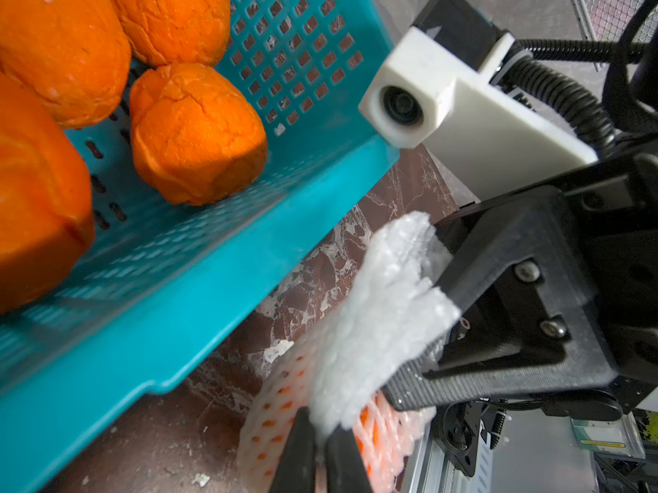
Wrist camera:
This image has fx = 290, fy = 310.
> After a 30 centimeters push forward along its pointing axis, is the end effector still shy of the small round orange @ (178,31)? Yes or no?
no
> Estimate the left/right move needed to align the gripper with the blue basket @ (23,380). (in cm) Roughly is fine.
4 centimeters to the left
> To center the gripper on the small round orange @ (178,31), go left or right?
left
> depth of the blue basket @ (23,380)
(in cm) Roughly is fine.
4 centimeters
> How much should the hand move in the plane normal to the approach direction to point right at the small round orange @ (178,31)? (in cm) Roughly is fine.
7 centimeters to the left, 12 centimeters up
